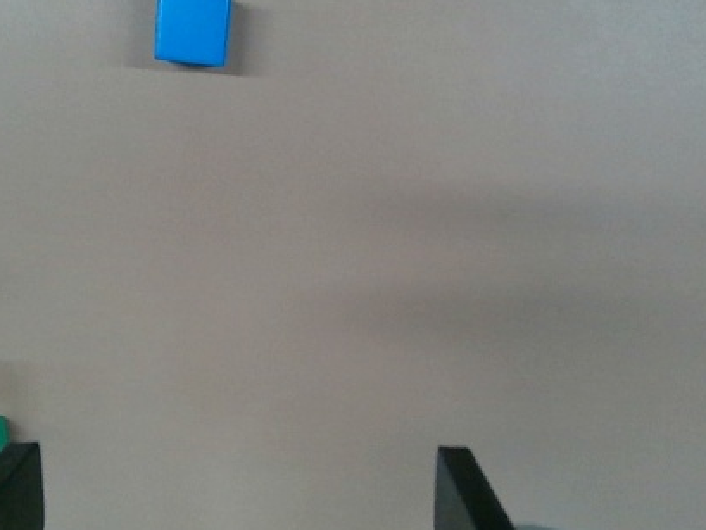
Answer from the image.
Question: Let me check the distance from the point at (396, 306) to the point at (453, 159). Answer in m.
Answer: 0.134 m

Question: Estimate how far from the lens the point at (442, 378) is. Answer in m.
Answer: 0.613 m

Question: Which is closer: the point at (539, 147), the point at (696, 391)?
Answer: the point at (539, 147)

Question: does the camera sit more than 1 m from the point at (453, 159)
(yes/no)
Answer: no

